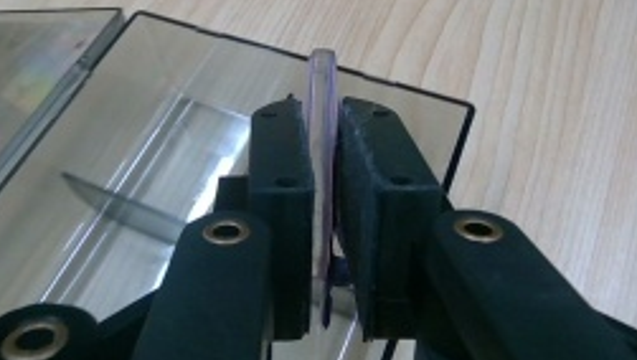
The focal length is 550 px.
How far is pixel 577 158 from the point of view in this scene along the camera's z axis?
21.1cm

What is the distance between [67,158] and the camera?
0.630ft

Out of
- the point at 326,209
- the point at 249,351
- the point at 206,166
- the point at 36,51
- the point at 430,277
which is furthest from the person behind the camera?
the point at 36,51

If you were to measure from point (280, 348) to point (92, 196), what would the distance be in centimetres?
8.3

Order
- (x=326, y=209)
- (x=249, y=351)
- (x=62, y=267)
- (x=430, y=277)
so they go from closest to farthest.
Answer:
(x=249, y=351), (x=430, y=277), (x=326, y=209), (x=62, y=267)

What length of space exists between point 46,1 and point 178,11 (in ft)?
0.23

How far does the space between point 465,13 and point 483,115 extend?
0.189 ft

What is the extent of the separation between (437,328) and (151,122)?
171 mm

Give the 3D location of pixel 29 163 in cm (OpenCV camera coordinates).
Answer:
(-9.2, -0.5, 17.0)

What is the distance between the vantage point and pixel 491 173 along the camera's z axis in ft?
0.68

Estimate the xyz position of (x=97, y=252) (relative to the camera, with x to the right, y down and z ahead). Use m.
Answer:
(-0.080, 0.026, 0.195)

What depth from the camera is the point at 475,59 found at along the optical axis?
0.24m

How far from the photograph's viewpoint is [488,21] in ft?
0.81

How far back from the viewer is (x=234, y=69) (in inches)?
7.84

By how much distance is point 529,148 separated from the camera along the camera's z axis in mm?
214

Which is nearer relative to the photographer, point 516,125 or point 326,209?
point 326,209

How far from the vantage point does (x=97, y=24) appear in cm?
20.2

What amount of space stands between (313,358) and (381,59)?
129 mm

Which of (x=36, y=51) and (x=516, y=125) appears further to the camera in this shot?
(x=36, y=51)

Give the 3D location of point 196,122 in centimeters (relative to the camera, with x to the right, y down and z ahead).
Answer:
(-5.0, -2.3, 22.2)

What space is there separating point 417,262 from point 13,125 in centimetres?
20.4

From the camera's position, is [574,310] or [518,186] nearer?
[574,310]

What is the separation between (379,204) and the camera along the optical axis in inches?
3.21
